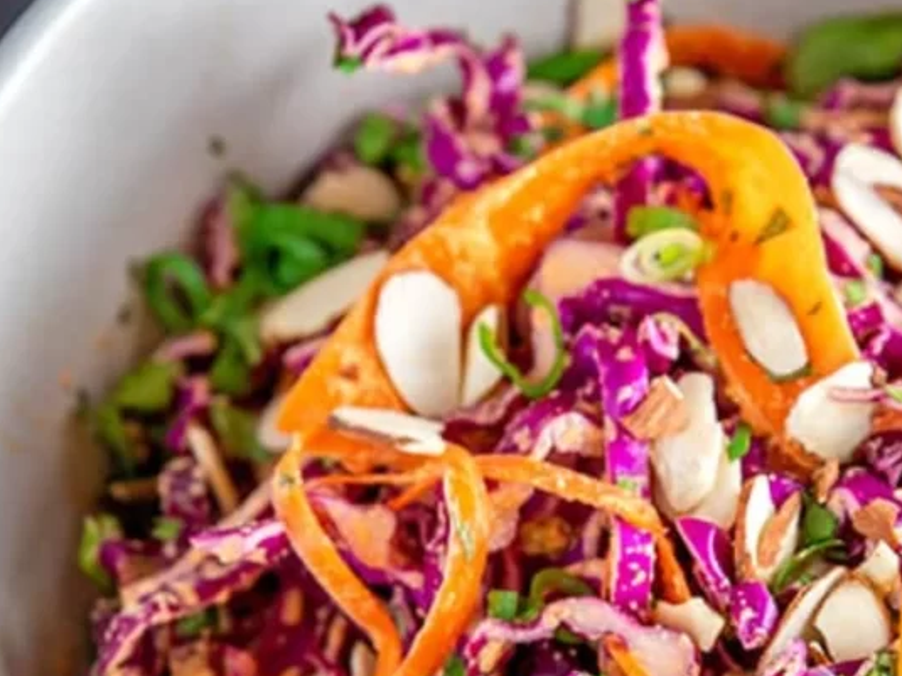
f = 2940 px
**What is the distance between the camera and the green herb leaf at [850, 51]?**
17.8 inches

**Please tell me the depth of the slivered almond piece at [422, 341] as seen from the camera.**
16.0 inches

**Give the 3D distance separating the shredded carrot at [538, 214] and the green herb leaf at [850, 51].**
2.7 inches

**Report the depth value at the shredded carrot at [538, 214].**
16.2 inches

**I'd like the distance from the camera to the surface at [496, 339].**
16.1 inches

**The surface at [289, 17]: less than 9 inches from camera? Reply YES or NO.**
NO

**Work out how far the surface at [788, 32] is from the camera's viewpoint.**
18.0 inches

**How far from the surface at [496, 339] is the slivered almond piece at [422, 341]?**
0.4 inches

